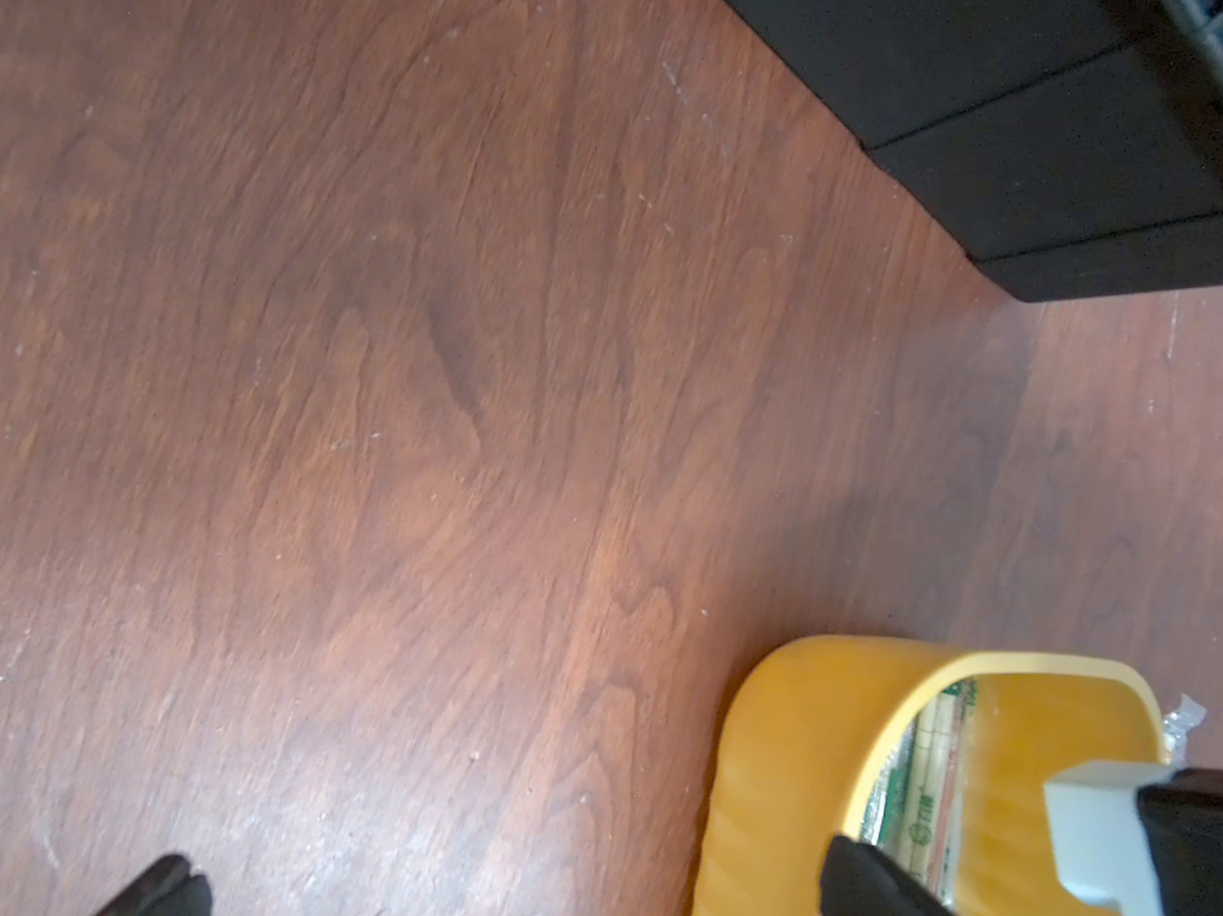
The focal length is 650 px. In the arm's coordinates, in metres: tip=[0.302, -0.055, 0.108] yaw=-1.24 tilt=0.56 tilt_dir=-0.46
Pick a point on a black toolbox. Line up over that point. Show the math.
Black toolbox: at (1160, 91)
Spot straight below the gripper: (383, 655)
Gap right in the picture ≈ 0.178 m
Gap up in the picture ≈ 0.138 m
Picture right, in the arm's axes = (cos(yaw), sin(yaw)) = (cos(-1.24), sin(-1.24)) = (0.325, -0.946)
Picture up, in the arm's axes = (-sin(yaw), cos(yaw)) = (0.946, 0.325)
Move = gap right × picture right + gap up × picture up = 0.178 × (0.325, -0.946) + 0.138 × (0.946, 0.325) = (0.188, -0.124) m
New position = tip + move = (0.302, -0.055) + (0.188, -0.124) = (0.490, -0.179) m
Length of the move = √(0.188² + (-0.124)²) = 0.225 m
Already lined up (within 0.02 m)? 0.225 ≥ 0.02, so no
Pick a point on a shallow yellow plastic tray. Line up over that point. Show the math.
Shallow yellow plastic tray: at (823, 710)
Spot straight below the gripper: (383, 655)
Gap right in the picture ≈ 0.122 m
Gap up in the picture ≈ -0.020 m
Picture right, in the arm's axes = (cos(yaw), sin(yaw)) = (cos(-1.24), sin(-1.24)) = (0.325, -0.946)
Picture up, in the arm's axes = (-sin(yaw), cos(yaw)) = (0.946, 0.325)
Move = gap right × picture right + gap up × picture up = 0.122 × (0.325, -0.946) + (-0.020) × (0.946, 0.325) = (0.021, -0.122) m
New position = tip + move = (0.302, -0.055) + (0.021, -0.122) = (0.323, -0.177) m
Length of the move = √(0.021² + (-0.122)²) = 0.124 m
Already lined up (within 0.02 m)? 0.124 ≥ 0.02, so no
